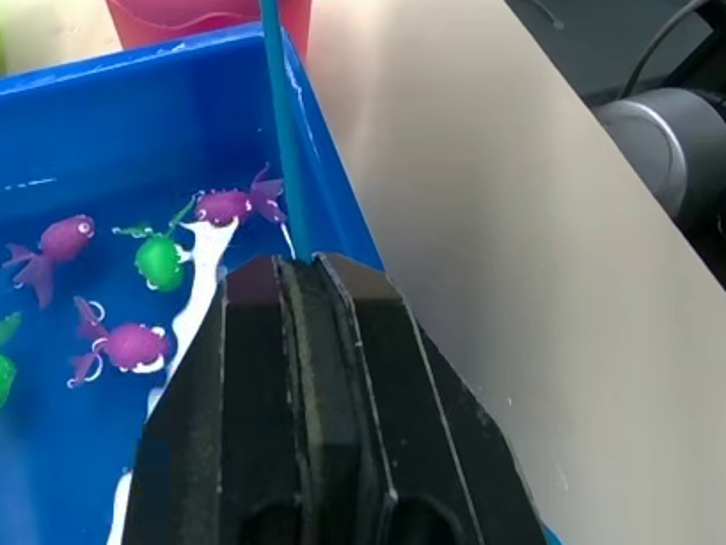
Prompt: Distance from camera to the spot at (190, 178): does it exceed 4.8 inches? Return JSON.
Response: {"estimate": true}

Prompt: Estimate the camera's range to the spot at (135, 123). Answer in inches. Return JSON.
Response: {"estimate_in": 10}

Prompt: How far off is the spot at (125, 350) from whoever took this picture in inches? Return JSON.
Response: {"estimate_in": 9}

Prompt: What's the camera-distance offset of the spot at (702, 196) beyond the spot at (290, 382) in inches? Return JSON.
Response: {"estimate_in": 13}

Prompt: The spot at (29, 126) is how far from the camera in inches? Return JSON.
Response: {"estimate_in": 9}

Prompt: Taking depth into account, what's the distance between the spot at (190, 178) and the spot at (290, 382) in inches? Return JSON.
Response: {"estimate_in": 9}

